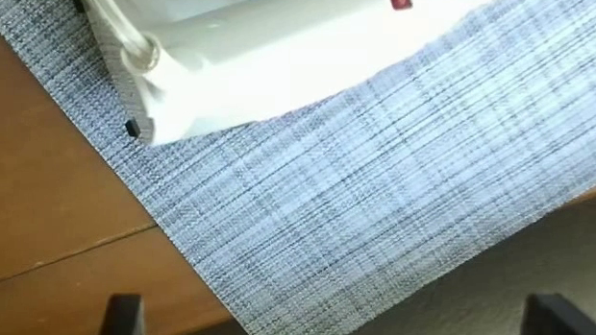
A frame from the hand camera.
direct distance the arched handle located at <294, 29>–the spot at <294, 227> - 0.192 m
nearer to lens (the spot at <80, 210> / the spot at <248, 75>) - the spot at <248, 75>
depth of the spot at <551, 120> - 0.461 m
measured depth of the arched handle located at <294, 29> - 0.284 m
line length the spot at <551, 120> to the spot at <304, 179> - 0.155 m
